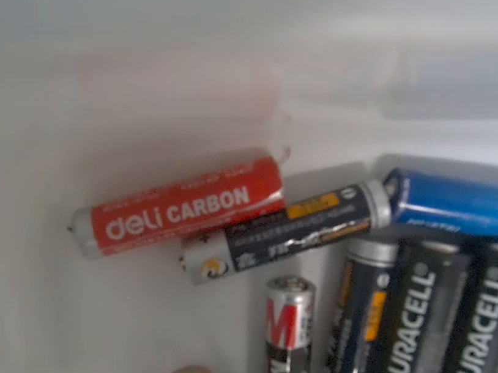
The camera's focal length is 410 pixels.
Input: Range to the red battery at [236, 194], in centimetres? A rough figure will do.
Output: 8 cm
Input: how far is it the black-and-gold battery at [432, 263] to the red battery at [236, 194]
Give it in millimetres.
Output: 42 mm
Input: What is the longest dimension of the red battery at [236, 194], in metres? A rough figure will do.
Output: 0.04 m
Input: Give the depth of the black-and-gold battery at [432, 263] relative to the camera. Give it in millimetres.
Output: 84 mm
